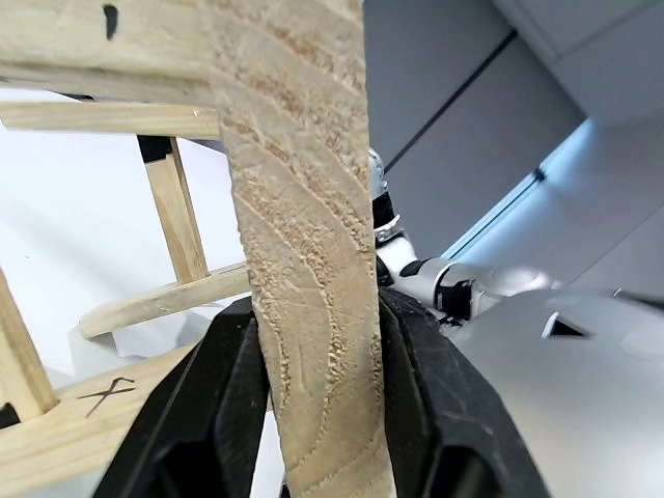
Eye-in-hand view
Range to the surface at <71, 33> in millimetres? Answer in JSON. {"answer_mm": 67}
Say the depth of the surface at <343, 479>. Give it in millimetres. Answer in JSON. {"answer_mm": 83}
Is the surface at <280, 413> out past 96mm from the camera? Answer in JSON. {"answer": false}
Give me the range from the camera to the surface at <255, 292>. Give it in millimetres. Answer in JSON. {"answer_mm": 70}
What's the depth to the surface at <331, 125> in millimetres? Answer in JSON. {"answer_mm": 65}
